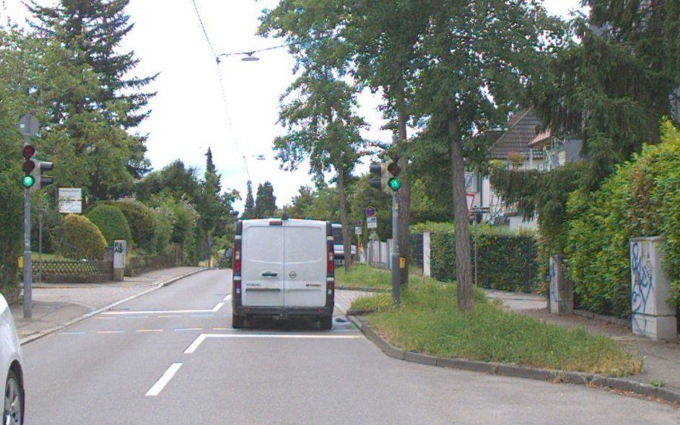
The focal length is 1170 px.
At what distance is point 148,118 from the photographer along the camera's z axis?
223ft

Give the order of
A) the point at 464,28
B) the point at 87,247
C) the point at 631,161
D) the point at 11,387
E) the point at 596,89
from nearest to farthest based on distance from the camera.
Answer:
the point at 11,387
the point at 464,28
the point at 631,161
the point at 596,89
the point at 87,247

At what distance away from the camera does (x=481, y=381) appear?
43.0 ft

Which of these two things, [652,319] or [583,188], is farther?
[583,188]

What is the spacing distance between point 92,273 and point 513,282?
1460 cm

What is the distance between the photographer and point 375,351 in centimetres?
1655

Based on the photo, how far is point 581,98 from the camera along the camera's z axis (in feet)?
70.4

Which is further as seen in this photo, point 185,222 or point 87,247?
point 185,222

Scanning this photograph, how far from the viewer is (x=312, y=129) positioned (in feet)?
139

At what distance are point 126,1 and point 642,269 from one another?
5403 centimetres

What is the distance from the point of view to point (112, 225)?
51254 millimetres

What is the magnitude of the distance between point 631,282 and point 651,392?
7.37 meters

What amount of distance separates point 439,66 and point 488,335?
4.12 m

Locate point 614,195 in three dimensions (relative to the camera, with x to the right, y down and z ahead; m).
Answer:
(4.72, -0.27, 20.25)

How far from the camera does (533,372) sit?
13.4 meters

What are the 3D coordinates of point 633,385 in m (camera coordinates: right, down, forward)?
(3.04, 1.71, 12.18)

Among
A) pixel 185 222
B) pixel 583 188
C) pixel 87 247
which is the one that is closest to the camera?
pixel 583 188

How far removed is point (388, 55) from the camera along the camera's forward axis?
1783 centimetres

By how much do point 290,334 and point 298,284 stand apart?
0.89m

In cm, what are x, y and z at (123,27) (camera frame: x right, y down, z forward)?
(-1348, -1095, 7240)

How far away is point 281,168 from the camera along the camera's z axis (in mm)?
43313

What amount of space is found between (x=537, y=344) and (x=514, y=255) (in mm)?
25016
